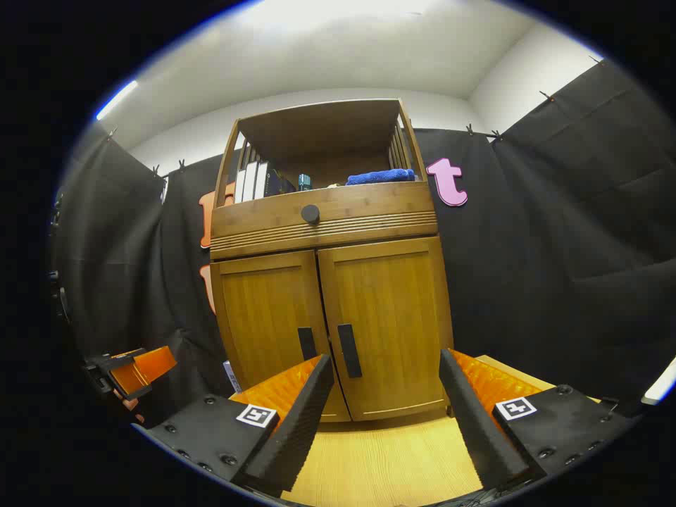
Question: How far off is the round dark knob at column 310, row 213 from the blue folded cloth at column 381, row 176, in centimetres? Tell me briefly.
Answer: My estimate is 23.3 cm.

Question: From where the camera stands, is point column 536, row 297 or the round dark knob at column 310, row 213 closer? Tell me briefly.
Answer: The round dark knob at column 310, row 213.

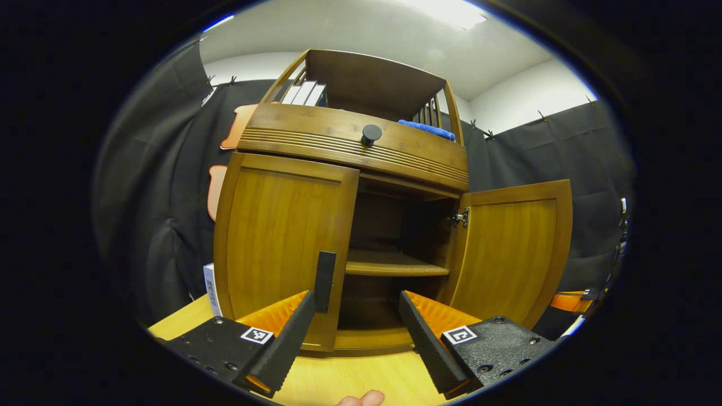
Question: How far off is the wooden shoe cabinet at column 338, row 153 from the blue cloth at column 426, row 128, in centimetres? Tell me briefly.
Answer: My estimate is 26.0 cm.

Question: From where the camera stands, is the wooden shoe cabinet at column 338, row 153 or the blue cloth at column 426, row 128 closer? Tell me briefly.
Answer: The wooden shoe cabinet.

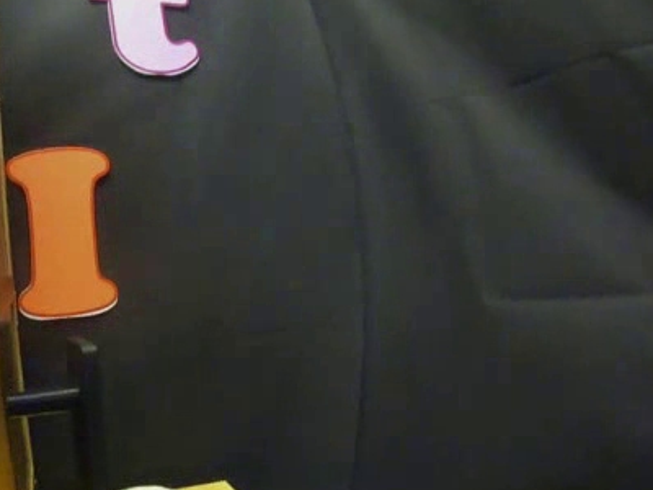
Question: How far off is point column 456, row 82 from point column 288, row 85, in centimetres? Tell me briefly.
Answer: My estimate is 35.3 cm.

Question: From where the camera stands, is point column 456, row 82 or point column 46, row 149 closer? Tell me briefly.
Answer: Point column 46, row 149.

